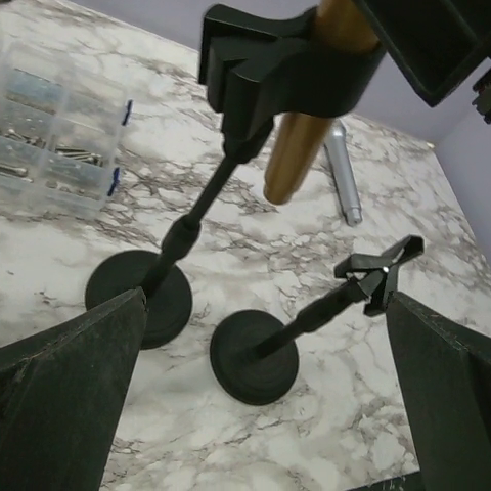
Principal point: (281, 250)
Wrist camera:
Question: Tell me the x, y, z offset in cm from the gripper's fingertips to the brown-headed microphone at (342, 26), along camera axes x right, y down, z forward.
Answer: (3.4, -12.1, 3.3)

